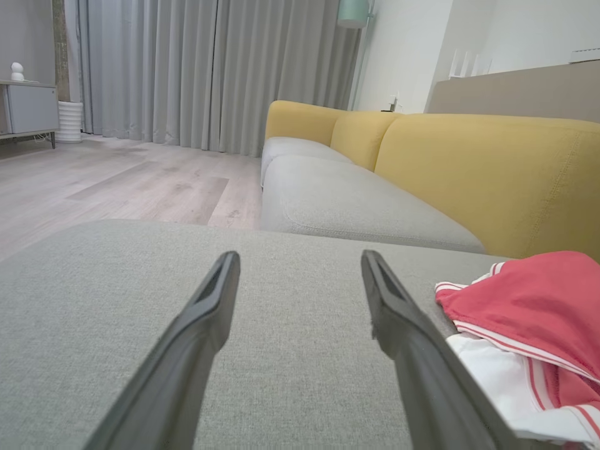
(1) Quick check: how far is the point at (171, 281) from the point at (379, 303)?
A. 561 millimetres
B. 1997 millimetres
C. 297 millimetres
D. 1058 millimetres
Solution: C
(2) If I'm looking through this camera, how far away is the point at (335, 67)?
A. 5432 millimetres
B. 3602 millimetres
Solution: B
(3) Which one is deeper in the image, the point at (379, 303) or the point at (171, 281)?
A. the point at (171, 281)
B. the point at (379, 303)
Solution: A
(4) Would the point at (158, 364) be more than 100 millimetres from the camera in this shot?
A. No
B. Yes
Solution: A
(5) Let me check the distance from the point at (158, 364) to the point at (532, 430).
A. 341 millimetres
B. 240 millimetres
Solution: B
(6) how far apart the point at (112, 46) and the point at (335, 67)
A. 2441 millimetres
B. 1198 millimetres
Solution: A
